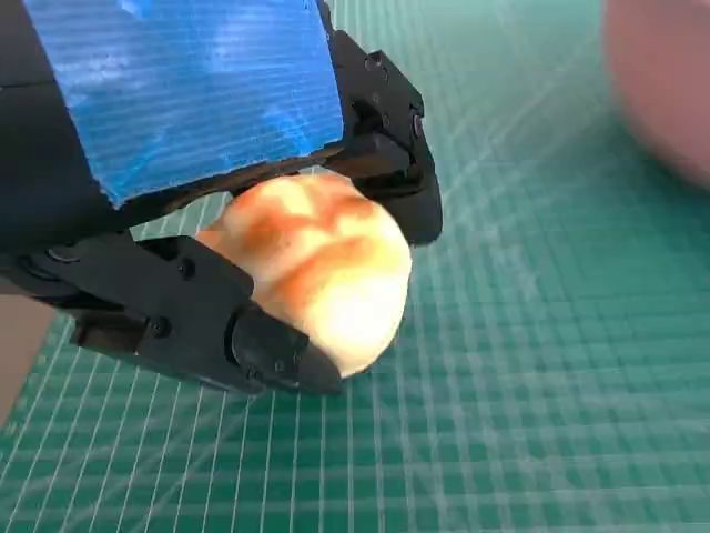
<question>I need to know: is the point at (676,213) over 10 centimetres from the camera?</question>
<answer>Yes</answer>
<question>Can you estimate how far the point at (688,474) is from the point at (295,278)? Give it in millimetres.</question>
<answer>137 millimetres</answer>
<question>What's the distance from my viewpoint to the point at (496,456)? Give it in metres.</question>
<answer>0.143 metres</answer>
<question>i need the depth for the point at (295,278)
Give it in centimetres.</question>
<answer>12.3 centimetres</answer>
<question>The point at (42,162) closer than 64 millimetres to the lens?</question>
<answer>Yes</answer>
